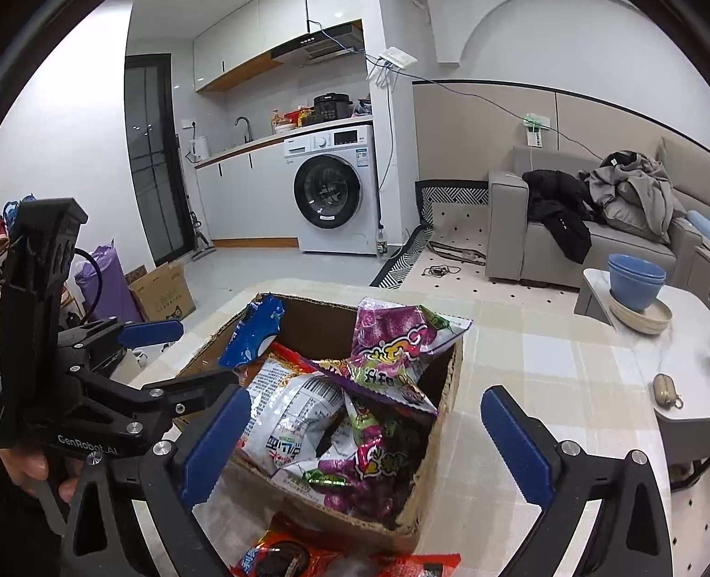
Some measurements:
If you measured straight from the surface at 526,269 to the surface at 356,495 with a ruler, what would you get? Roughly 1755 mm
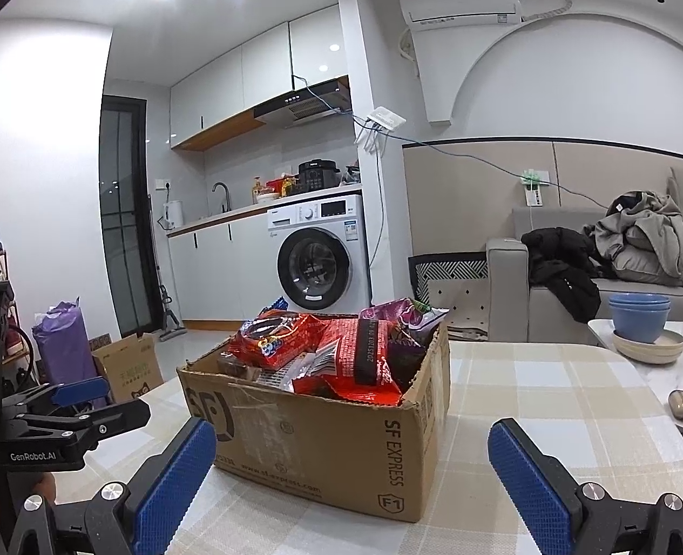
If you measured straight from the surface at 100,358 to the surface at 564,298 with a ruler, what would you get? Roughly 2447 mm
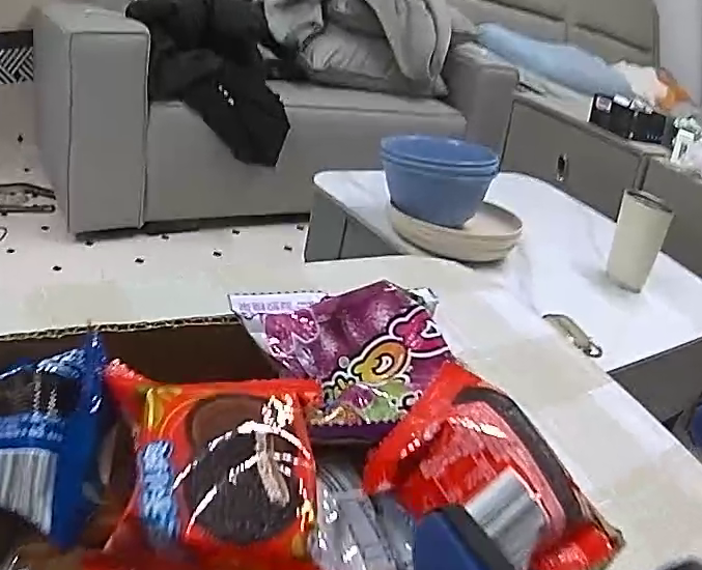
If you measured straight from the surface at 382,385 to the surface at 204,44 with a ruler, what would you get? Roughly 1808 mm
